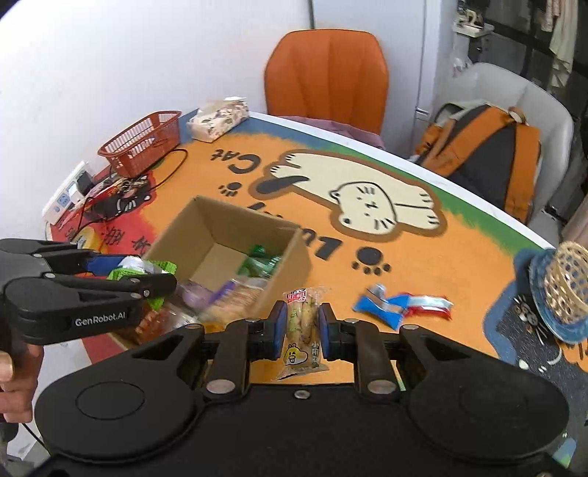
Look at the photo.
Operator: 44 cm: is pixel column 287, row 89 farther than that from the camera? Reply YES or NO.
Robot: YES
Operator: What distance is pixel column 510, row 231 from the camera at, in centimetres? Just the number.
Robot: 37.5
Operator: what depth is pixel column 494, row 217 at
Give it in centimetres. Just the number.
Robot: 39.7
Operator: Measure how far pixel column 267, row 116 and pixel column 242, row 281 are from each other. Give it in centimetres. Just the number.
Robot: 52.6
